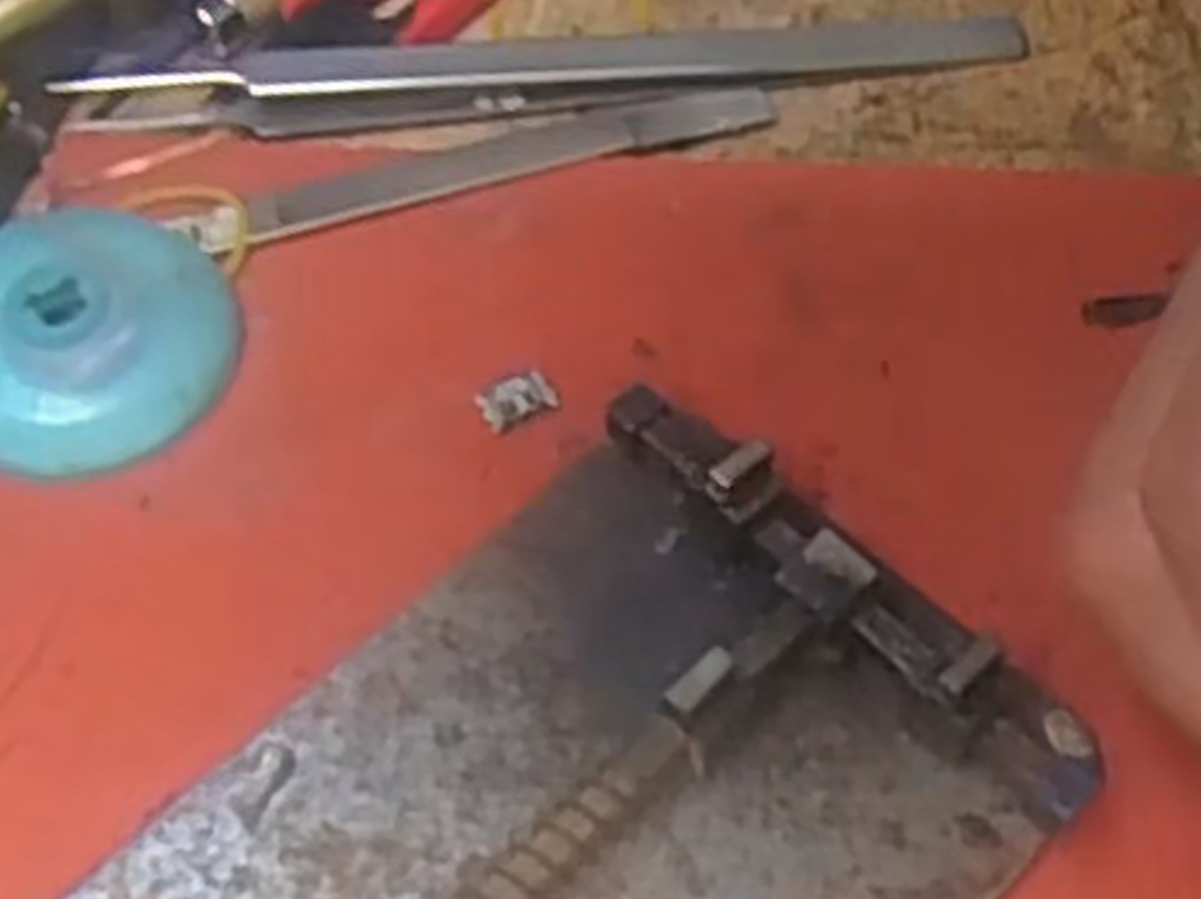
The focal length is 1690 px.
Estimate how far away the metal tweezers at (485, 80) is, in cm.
27.6
